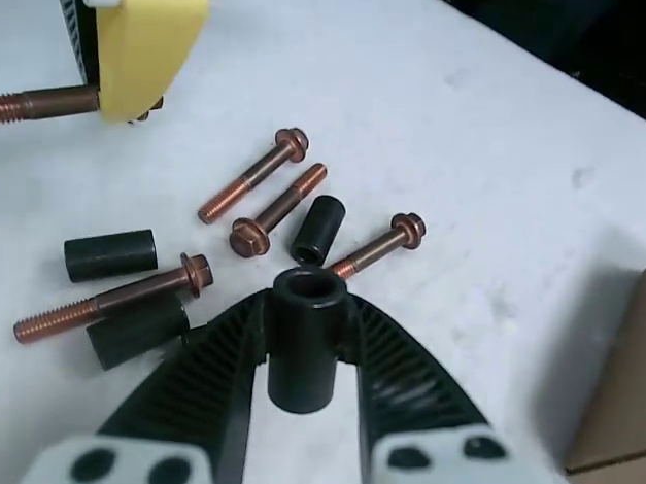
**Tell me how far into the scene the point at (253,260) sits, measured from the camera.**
21.8 cm

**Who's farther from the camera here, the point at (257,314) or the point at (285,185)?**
the point at (285,185)

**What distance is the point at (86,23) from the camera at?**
15.1 cm

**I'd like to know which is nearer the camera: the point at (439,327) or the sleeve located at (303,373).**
the sleeve located at (303,373)

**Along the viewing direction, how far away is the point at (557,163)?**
32.4 cm

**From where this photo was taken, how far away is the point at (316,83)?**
30.8 cm

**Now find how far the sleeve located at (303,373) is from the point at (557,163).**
27.5 cm

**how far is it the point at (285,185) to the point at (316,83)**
9.6 cm

